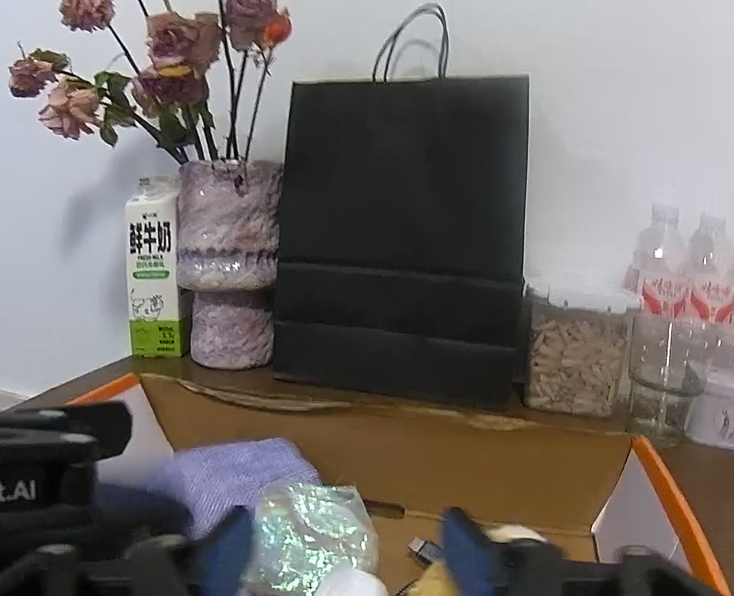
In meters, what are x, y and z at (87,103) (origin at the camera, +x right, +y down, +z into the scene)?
(-0.305, -0.232, 0.495)

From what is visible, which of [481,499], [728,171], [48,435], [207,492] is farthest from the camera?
[728,171]

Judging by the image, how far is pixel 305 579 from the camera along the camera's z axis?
0.186 meters

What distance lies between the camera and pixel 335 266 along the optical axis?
542 millimetres

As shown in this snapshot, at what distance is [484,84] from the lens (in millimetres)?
468

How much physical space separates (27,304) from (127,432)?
90.0 centimetres

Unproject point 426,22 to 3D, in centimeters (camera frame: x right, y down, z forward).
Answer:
(7.3, -34.5, 57.7)

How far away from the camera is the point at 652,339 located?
46.2 centimetres

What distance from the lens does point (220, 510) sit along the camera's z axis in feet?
0.813

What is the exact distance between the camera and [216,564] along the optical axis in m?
0.081

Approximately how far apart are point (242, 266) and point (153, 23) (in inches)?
11.39

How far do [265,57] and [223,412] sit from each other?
31.0 centimetres

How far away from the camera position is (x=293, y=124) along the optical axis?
1.769 feet

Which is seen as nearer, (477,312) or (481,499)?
(481,499)

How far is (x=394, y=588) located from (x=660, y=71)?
605mm

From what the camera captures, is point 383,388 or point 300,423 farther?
point 383,388

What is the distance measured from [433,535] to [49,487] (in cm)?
24.4

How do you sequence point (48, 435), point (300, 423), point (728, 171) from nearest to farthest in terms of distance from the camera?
1. point (48, 435)
2. point (300, 423)
3. point (728, 171)

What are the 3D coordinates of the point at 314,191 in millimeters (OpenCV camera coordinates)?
(-54, -113, 540)

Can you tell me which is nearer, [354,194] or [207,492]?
[207,492]

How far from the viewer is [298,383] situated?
557 mm

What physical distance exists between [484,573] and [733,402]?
1.568ft

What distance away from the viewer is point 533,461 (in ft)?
0.915
